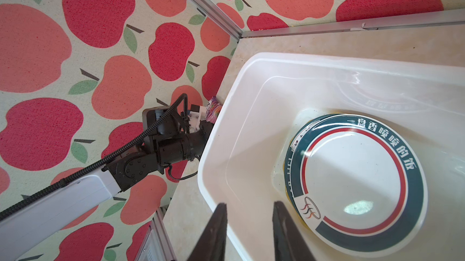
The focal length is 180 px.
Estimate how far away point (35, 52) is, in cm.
42.6
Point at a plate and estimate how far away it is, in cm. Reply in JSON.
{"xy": [356, 187], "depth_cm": 26.4}
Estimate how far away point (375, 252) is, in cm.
22.1
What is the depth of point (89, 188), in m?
0.28
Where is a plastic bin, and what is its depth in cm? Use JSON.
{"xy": [442, 104], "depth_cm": 16.3}
